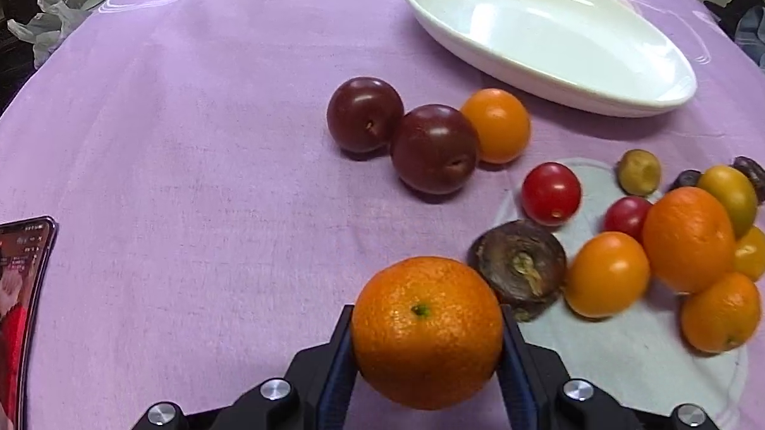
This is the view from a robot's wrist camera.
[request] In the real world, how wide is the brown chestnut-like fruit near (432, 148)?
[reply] 3.9 cm
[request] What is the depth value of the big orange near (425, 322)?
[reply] 9.4 cm
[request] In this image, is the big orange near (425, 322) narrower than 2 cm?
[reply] No
